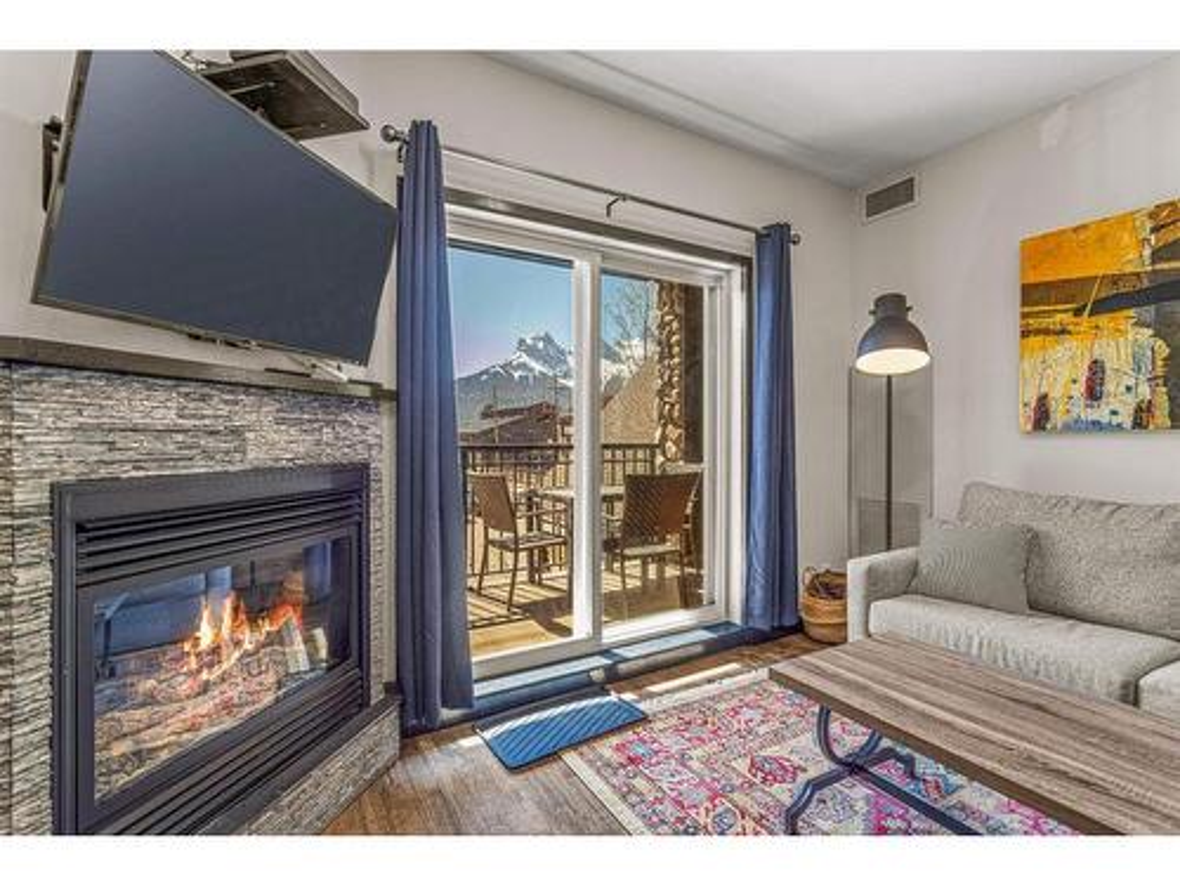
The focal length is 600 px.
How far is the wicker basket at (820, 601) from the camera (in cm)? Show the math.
Edge pixels: (826, 567), (826, 644)
Physical size ~ 39.8 cm
Apparent size = 644 - 567 = 77 px
Depth = focal length * physical size / apparent size = 600 * 39.8 / 77 = 310.1 cm
